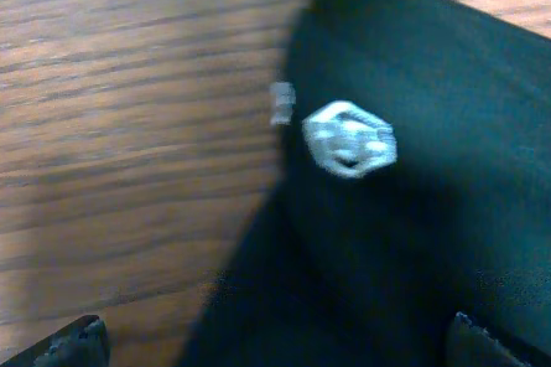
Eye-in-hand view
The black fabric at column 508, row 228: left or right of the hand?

I'm going with right.

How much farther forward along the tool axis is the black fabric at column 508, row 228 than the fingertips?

16mm in the pointing direction.

